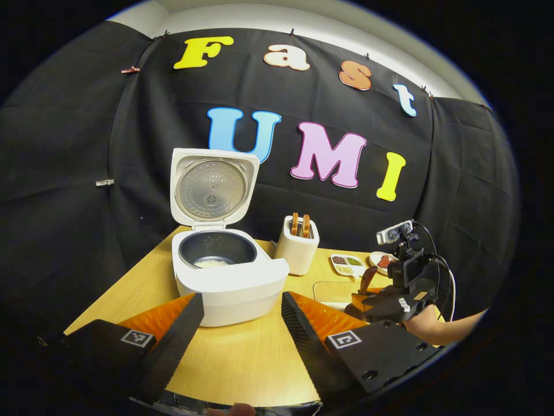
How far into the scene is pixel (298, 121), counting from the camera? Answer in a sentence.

Pixel (298, 121) sits about 75.4 centimeters away.

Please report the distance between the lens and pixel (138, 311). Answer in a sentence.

Its depth is about 27.9 centimeters.

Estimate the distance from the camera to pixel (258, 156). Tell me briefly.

77.9 centimeters, roughly.

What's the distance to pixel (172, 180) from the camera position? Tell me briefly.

Maybe 39.1 centimeters.

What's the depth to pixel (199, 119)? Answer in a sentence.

It's roughly 68.0 centimeters from the lens.

